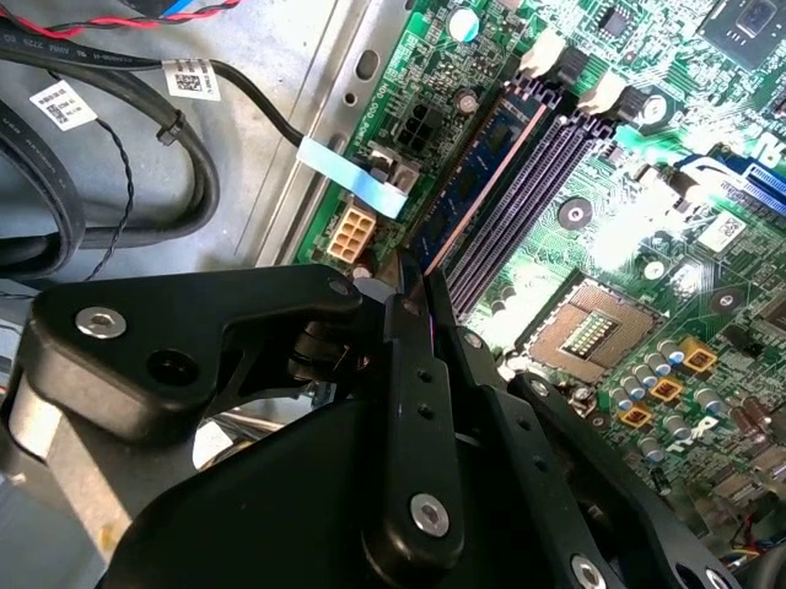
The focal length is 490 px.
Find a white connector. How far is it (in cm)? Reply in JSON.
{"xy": [350, 232], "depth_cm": 16.1}
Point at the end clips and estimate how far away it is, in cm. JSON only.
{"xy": [540, 55], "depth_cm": 12.9}
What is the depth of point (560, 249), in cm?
17.7
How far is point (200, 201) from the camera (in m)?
0.18
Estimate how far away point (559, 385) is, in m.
0.21
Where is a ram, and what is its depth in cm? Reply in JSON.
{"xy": [491, 152], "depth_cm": 14.7}
